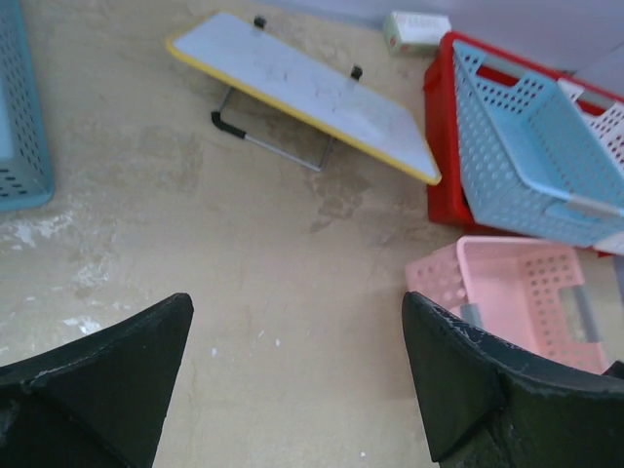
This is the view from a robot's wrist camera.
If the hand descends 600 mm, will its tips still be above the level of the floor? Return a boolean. False
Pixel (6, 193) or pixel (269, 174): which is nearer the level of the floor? Pixel (269, 174) is lower.
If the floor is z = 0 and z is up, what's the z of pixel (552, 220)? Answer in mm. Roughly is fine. Its height is 144 mm.
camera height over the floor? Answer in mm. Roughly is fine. The camera is at 440 mm.
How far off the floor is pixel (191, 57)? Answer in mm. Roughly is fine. Its height is 139 mm.
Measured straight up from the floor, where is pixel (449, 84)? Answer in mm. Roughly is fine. Its height is 78 mm.
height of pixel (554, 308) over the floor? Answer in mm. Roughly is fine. It's 55 mm up.
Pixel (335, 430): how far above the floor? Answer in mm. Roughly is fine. It's 0 mm up.
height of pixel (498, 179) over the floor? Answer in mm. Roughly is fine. It's 140 mm up.
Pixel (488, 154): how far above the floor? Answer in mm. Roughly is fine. It's 129 mm up.
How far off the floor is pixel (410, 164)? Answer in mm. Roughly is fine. Its height is 136 mm.
